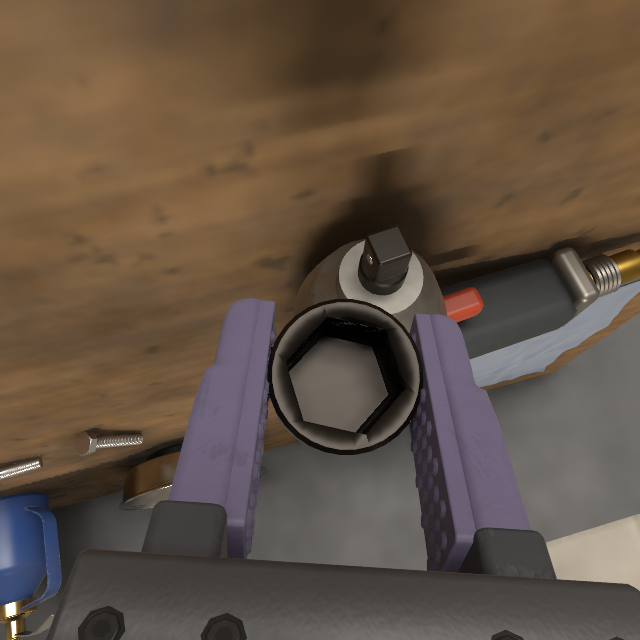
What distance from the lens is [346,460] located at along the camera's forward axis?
72.7 cm

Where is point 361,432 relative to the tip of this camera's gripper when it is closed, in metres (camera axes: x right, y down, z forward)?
(0.004, 0.021, -0.011)

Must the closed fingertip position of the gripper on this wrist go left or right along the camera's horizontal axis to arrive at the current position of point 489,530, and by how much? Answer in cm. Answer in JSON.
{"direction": "right", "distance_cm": 2.0}

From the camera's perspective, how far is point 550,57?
0.585 ft

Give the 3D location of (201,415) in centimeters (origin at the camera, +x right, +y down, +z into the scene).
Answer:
(-2.0, 1.6, 9.6)

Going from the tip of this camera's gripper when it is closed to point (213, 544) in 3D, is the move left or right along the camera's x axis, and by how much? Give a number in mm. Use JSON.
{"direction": "left", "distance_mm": 19}

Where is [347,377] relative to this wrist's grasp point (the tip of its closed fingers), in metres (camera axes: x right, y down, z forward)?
(0.001, 0.010, -0.004)

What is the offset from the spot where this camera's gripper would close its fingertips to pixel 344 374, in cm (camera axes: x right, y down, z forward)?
(0.1, 0.9, -0.4)

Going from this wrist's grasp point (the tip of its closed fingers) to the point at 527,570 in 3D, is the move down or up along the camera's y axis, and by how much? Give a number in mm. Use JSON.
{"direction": "down", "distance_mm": 32}

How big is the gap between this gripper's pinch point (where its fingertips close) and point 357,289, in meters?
0.080

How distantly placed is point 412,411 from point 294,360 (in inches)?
1.18

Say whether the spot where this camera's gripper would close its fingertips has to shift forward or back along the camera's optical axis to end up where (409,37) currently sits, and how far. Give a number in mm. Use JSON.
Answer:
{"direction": "forward", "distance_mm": 25}

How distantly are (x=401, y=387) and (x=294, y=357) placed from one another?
2.4 centimetres

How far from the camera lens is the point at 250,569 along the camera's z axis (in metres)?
0.066

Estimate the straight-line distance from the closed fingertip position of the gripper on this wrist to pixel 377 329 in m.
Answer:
0.017

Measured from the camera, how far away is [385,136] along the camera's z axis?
0.193 metres

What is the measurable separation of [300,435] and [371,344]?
31mm

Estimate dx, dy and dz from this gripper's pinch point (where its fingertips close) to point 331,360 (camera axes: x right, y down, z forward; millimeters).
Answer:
(-2, 6, -3)

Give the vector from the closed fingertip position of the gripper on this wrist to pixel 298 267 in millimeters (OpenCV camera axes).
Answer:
(-15, -28, 136)

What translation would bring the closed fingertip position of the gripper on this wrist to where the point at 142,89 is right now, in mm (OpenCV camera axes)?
(-52, -64, 17)
